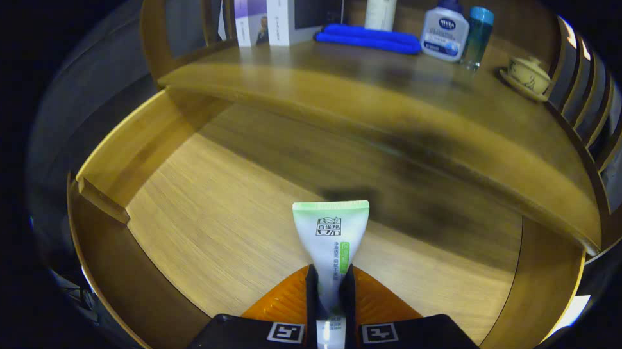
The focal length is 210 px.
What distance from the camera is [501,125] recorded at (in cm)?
10.5

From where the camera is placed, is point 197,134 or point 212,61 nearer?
point 212,61

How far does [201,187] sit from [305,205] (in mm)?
145

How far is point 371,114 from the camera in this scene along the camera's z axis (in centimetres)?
10.7

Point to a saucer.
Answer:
[524,89]

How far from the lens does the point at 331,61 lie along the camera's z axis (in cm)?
16.9

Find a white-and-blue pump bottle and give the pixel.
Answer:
(444,34)

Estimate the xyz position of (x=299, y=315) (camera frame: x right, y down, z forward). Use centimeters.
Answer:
(-0.7, 7.3, 7.5)

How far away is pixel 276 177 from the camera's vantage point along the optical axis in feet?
0.733

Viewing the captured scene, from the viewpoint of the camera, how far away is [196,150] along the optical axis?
0.858 ft

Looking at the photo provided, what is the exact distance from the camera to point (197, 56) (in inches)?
9.33

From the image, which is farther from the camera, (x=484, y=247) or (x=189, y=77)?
(x=189, y=77)

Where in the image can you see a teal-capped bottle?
[478, 37]

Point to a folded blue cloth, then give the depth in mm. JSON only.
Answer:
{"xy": [369, 38], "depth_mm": 203}

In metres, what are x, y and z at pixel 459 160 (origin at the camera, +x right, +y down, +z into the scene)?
(0.070, -0.009, 0.082)

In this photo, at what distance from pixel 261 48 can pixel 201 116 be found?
0.145 meters

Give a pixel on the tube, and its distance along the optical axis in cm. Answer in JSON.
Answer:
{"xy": [331, 239], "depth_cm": 13.2}

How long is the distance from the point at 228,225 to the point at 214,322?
5.63 inches

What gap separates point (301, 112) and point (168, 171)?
0.766 feet

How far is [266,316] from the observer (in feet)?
0.240

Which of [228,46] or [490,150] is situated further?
[228,46]

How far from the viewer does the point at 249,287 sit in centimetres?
15.3
